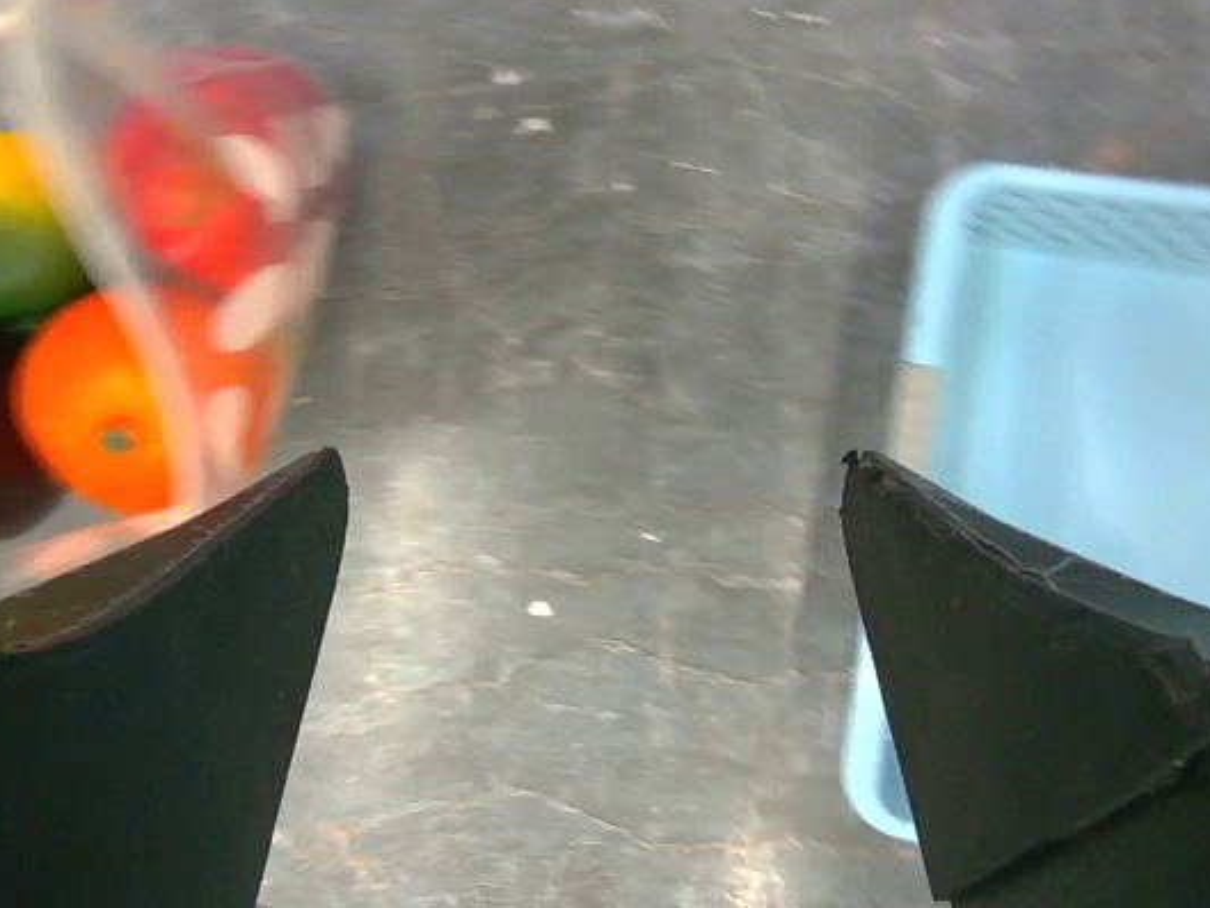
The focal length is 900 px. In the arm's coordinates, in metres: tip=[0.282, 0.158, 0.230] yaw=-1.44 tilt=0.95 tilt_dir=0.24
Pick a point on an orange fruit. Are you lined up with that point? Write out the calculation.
Orange fruit: at (85, 405)
Going straight down, the gripper lands at: (668, 431)
Offset right in the image ≈ -0.166 m
Offset up in the image ≈ 0.009 m
Image right, in the arm's axes = (cos(yaw), sin(yaw)) = (cos(-1.44), sin(-1.44)) = (0.130, -0.991)
Image up, in the arm's axes = (-sin(yaw), cos(yaw)) = (0.991, 0.130)
Move = offset right × image right + offset up × image up = -0.166 × (0.130, -0.991) + 0.009 × (0.991, 0.130) = (-0.013, 0.166) m
Goal = tip + move = (0.282, 0.158) + (-0.013, 0.166) = (0.269, 0.324) m
Distance to move = √((-0.013)² + 0.166²) = 0.167 m
Lined up (within 0.02 m)? 0.167 ≥ 0.02, so no
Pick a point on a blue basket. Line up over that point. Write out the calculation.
Blue basket: at (1117, 348)
Going straight down, the gripper lands at: (668, 431)
Offset right in the image ≈ 0.175 m
Offset up in the image ≈ 0.032 m
Image right, in the arm's axes = (cos(yaw), sin(yaw)) = (cos(-1.44), sin(-1.44)) = (0.130, -0.991)
Image up, in the arm's axes = (-sin(yaw), cos(yaw)) = (0.991, 0.130)
Move = offset right × image right + offset up × image up = 0.175 × (0.130, -0.991) + 0.032 × (0.991, 0.130) = (0.054, -0.169) m
Goal = tip + move = (0.282, 0.158) + (0.054, -0.169) = (0.336, -0.011) m
Distance to move = √(0.054² + (-0.169)²) = 0.177 m
Lined up already (within 0.02 m)? 0.177 ≥ 0.02, so no
